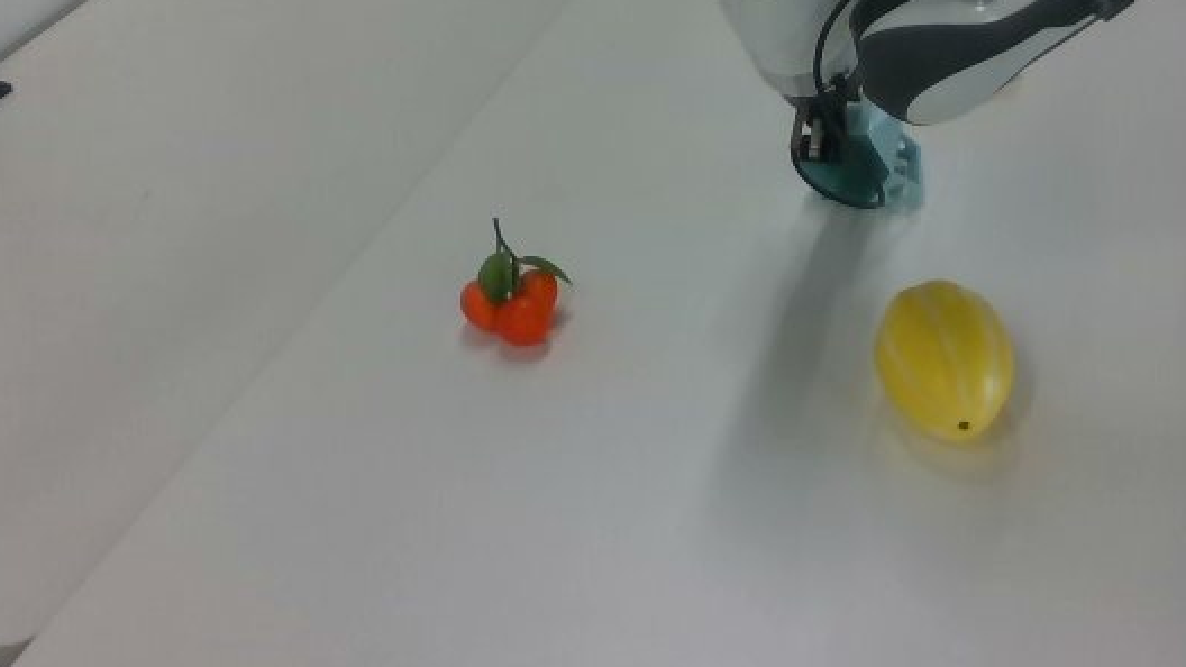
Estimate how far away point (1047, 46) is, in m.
0.892
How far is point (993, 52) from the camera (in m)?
0.881
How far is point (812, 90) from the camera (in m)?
1.050
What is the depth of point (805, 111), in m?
1.114
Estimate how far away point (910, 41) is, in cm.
89.1
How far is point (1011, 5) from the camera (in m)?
0.873
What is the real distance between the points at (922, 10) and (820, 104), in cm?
20.8
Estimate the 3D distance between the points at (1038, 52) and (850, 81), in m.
0.207
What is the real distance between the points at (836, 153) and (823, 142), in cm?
2.6
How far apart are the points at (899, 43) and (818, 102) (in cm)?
19.6
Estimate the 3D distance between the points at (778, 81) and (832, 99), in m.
0.070
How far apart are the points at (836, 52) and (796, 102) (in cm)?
9.4
